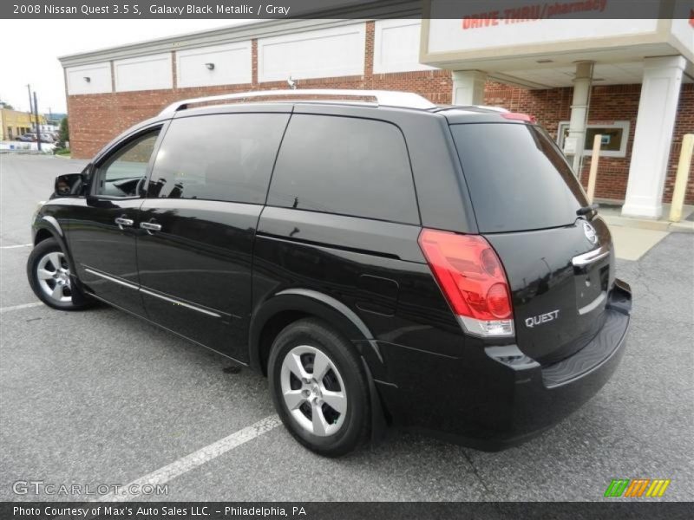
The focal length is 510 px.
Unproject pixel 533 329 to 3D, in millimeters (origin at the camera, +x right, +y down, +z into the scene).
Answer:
(798, 298, 2168)

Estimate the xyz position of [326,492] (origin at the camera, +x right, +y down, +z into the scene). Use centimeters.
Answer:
(-10, 109, 237)

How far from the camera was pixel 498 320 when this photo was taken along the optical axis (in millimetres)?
2062

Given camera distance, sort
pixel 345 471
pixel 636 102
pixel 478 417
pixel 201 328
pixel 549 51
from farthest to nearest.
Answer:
pixel 636 102, pixel 549 51, pixel 201 328, pixel 345 471, pixel 478 417

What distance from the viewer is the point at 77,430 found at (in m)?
2.83

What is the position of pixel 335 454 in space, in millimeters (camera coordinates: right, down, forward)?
(-59, 977, 2547)

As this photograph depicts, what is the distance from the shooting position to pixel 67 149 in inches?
2103

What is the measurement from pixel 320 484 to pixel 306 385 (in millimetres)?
476

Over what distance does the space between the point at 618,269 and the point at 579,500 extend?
501 centimetres

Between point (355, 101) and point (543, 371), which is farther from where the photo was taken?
point (355, 101)

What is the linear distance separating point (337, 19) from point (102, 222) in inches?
666

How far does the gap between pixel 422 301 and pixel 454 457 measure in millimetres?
1032

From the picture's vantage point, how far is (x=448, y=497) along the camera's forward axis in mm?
2352

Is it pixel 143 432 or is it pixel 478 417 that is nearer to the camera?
pixel 478 417

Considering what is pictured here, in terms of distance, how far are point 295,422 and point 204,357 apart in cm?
135

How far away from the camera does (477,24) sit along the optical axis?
10773 mm

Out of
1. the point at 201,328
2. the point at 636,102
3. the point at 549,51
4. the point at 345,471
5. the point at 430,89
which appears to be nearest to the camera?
the point at 345,471

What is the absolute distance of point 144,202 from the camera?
11.5ft

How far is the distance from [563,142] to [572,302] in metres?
13.8

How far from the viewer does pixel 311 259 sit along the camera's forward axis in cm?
249

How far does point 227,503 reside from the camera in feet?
7.54

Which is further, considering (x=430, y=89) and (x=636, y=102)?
(x=430, y=89)

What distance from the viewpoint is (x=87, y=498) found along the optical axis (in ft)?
7.61
